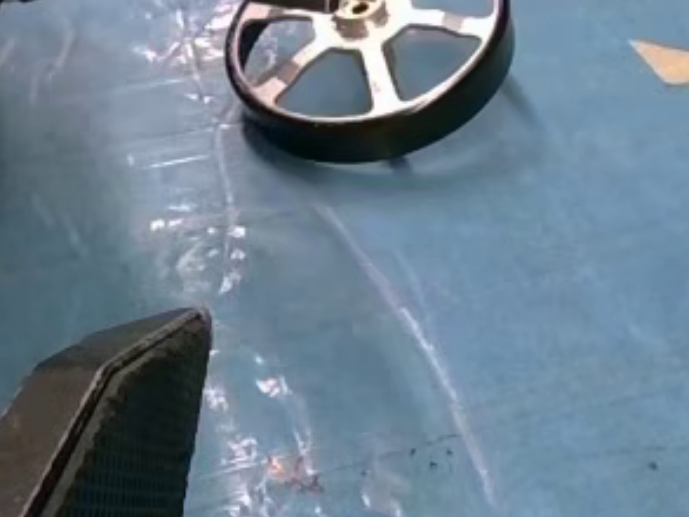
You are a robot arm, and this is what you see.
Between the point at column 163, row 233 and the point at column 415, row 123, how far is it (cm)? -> ~7.4 centimeters
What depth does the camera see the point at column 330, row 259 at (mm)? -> ~240 millimeters
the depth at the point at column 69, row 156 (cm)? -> ~28.2 centimeters
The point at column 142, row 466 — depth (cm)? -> ~8.4 centimeters
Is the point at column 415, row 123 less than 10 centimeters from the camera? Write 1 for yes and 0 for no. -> 0
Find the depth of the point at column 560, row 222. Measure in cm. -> ~23.9 centimeters
